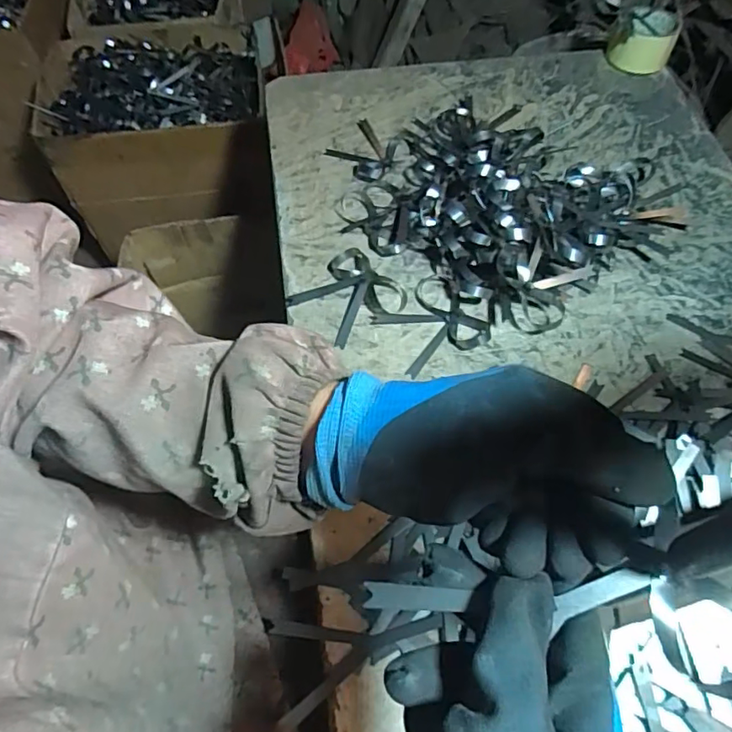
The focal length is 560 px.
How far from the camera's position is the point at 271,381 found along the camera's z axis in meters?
0.243

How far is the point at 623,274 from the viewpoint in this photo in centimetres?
56.0

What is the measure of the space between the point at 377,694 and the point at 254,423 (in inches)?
10.25

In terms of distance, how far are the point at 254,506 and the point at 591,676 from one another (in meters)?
0.150

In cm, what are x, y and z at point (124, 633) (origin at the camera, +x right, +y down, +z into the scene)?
(-12.7, 14.2, 30.3)

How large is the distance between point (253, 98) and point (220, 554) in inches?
34.17

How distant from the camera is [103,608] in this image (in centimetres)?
28.7

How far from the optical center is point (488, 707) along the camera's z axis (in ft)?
0.597

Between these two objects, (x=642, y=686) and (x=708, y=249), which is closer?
(x=642, y=686)

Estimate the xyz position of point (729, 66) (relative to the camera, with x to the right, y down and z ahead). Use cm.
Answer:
(91.4, -75.3, 134.1)

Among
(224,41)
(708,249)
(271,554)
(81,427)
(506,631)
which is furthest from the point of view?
(224,41)

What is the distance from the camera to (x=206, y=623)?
1.336 feet

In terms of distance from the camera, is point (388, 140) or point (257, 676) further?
point (388, 140)

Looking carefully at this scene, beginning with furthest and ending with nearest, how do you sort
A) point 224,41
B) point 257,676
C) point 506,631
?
point 224,41 > point 257,676 > point 506,631

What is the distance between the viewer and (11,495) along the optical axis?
242mm

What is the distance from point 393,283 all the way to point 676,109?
1.516ft

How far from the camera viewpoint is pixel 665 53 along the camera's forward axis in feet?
2.299

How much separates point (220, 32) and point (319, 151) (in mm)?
608

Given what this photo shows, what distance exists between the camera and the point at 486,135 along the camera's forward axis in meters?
0.577

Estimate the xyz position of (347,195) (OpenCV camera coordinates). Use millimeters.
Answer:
(-20, -186, 606)

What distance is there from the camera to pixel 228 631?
414 mm

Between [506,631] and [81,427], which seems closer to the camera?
[506,631]

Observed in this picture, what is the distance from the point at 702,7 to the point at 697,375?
1.262 m
